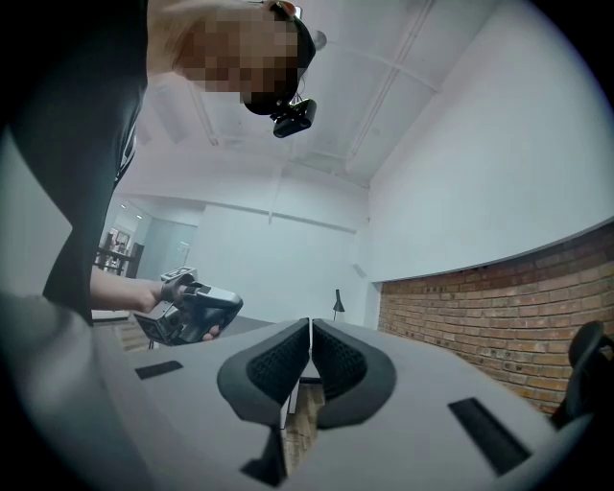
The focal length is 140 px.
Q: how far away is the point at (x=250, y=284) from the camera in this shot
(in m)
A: about 1.54 m
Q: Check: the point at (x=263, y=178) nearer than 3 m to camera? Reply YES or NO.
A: YES
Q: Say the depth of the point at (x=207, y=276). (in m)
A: about 1.47 m
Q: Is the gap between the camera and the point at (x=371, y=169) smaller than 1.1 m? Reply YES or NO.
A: NO
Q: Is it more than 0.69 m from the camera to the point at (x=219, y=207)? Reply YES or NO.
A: YES
